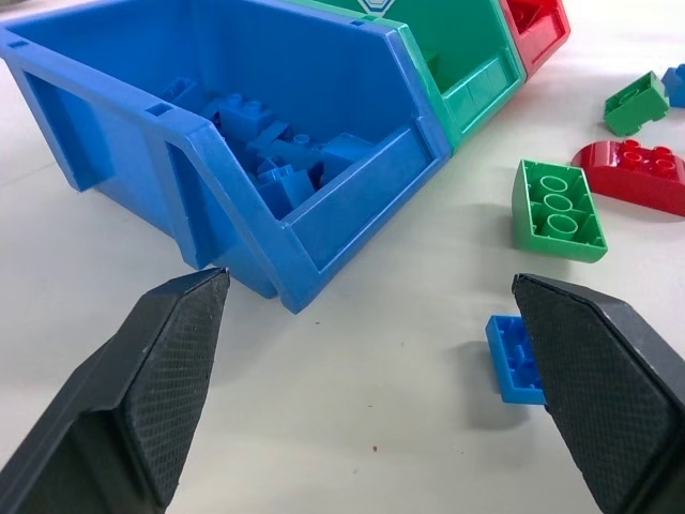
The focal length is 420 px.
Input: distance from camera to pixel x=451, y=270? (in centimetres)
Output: About 20.4 centimetres.
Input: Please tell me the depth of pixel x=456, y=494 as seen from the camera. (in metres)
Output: About 0.132 metres.
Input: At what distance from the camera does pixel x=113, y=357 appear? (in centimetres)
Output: About 6.3 centimetres.
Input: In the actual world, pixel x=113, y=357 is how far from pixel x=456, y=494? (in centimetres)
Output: About 11.5 centimetres.
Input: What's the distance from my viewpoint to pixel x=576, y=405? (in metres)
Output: About 0.076 metres.
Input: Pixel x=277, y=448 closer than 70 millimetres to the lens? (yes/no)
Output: No.
